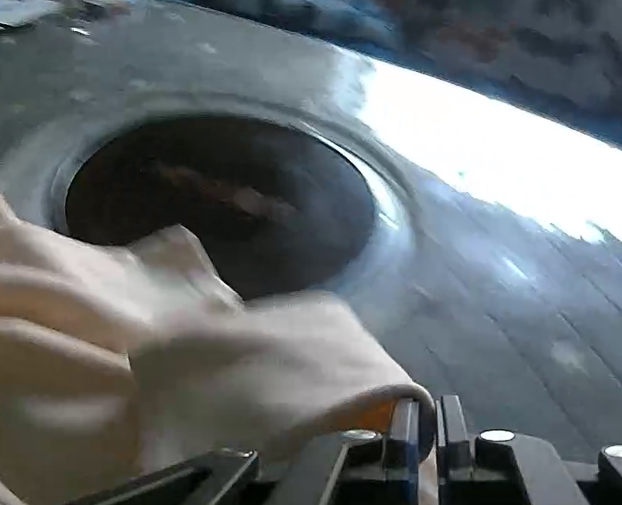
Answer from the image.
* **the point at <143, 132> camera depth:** 439 millimeters
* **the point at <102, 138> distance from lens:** 423 millimeters
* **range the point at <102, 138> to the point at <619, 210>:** 439 millimeters
